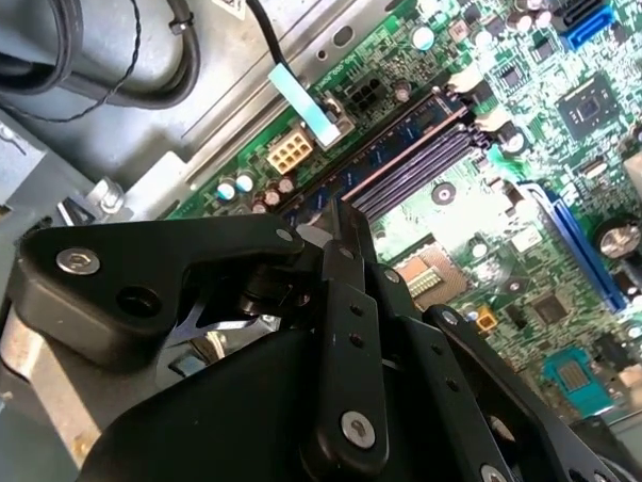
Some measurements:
Operator: What's the depth to the spot at [373, 350]?
Robot: 81 millimetres.
Operator: What's the depth to the spot at [542, 31]?
Robot: 168 millimetres.
Operator: What's the depth to the spot at [342, 64]?
Robot: 174 millimetres.
Operator: What's the depth to the spot at [571, 0]?
Robot: 160 millimetres.
Operator: What's the depth to the spot at [220, 402]?
Robot: 64 millimetres.
Operator: What's the depth to the spot at [487, 450]?
Robot: 68 millimetres.
Operator: Work out how far the spot at [542, 31] is from the spot at [342, 64].
Robot: 83 millimetres.
Operator: distance from camera to the spot at [569, 277]?
Robot: 234 millimetres.
